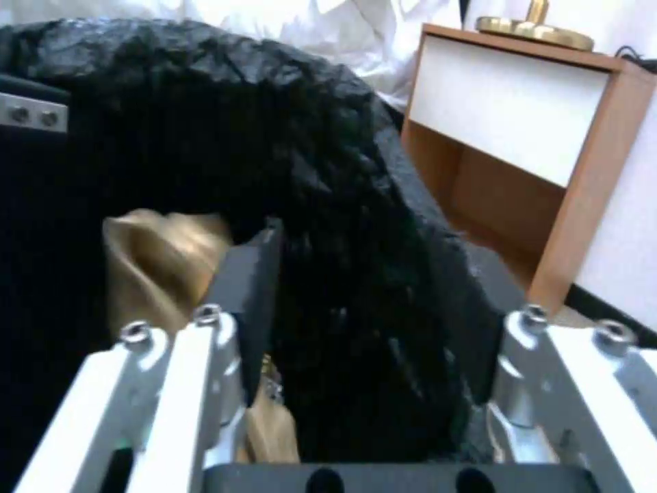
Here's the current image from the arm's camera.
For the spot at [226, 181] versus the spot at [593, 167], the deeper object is the spot at [593, 167].
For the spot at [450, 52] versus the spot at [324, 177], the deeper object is the spot at [450, 52].
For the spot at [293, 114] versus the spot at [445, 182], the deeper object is the spot at [445, 182].
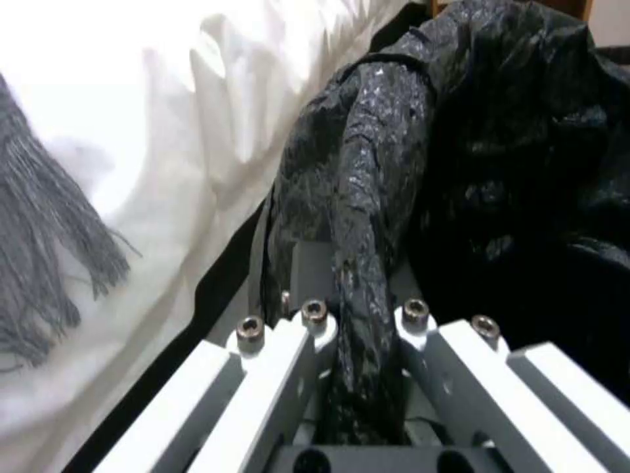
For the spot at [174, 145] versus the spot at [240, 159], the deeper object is the spot at [240, 159].
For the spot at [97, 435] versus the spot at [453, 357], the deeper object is the spot at [97, 435].
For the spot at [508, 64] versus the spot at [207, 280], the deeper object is the spot at [207, 280].
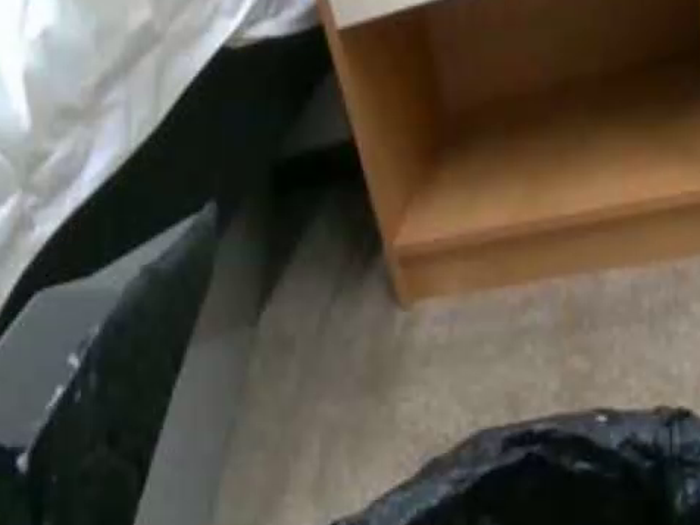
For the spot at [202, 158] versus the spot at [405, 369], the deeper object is the spot at [405, 369].
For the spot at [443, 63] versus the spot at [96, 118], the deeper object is the spot at [443, 63].
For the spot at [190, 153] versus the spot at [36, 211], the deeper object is the spot at [190, 153].
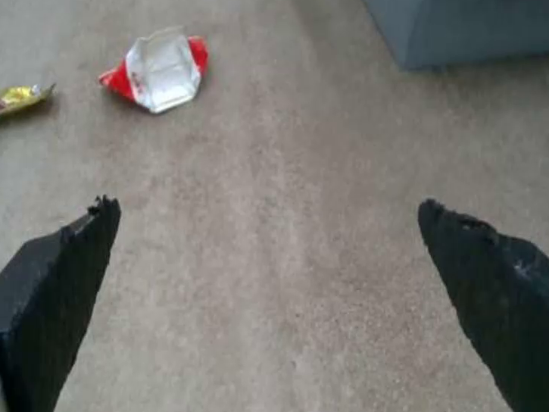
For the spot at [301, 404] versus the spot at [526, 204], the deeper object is the spot at [526, 204].
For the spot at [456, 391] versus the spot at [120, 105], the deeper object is the spot at [120, 105].
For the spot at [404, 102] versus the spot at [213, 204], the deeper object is the spot at [404, 102].
